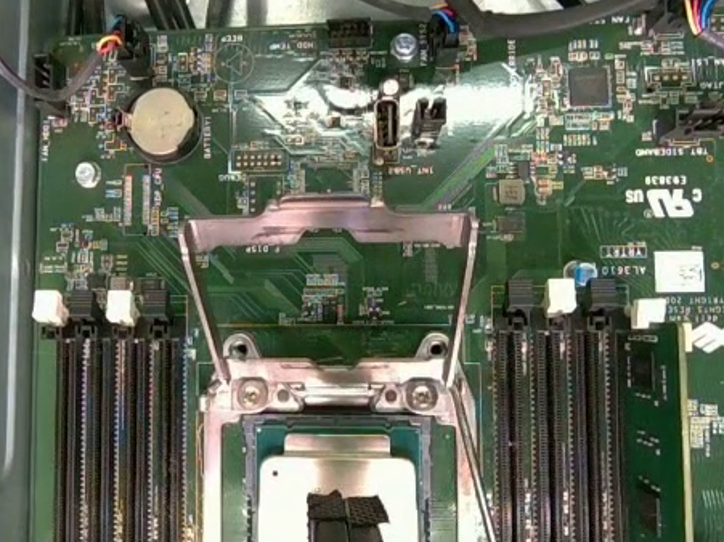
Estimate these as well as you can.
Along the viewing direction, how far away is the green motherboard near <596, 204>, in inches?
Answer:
approx. 7.2 in
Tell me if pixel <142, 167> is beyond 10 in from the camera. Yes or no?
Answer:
no
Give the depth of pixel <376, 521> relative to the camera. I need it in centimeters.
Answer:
approx. 13.8 cm
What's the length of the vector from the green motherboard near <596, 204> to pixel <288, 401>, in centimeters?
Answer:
approx. 10.2 cm
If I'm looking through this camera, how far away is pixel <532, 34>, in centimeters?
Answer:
approx. 18.0 cm
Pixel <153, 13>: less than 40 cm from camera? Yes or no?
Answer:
yes
